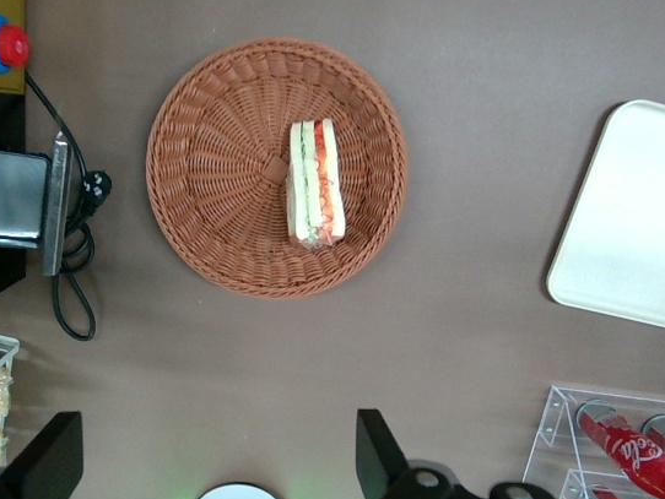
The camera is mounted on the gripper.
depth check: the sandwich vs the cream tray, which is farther I think the cream tray.
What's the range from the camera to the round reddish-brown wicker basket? Maybe 57.0 cm.
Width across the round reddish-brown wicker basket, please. Best guess: 29.2 cm.
